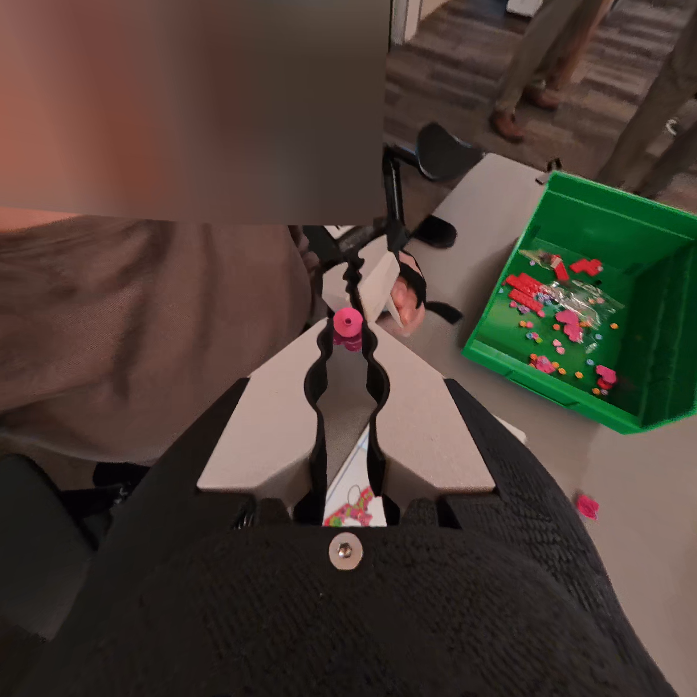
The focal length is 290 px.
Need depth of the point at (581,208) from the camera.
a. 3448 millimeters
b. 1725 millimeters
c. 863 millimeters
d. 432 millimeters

d. 432 millimeters

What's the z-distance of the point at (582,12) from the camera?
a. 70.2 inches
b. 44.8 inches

a. 70.2 inches

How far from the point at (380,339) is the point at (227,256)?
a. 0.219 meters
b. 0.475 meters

a. 0.219 meters

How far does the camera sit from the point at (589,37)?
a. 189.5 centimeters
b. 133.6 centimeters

a. 189.5 centimeters

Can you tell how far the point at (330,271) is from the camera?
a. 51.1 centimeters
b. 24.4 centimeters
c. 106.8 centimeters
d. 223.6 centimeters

b. 24.4 centimeters

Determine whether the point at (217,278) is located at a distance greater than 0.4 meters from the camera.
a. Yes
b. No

b. No

